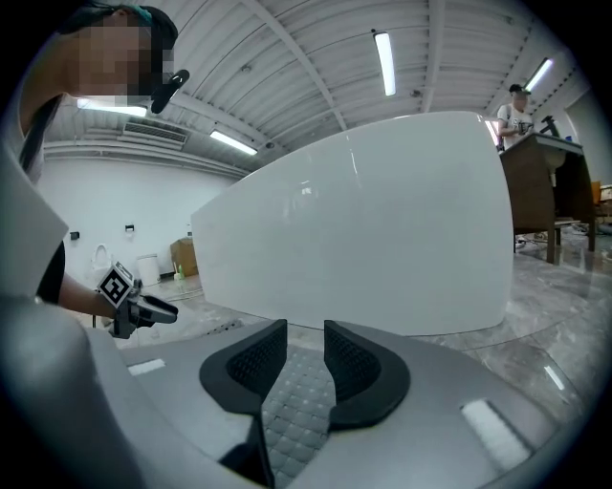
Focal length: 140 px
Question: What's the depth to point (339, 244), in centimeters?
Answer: 34.8 cm

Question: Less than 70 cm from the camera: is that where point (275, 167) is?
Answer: yes

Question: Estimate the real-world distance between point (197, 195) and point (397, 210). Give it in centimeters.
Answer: 391.9 cm

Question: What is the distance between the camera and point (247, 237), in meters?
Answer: 0.498 m

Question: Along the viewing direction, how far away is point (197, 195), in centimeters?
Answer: 280.7 cm

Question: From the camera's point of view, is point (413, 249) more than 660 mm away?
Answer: no

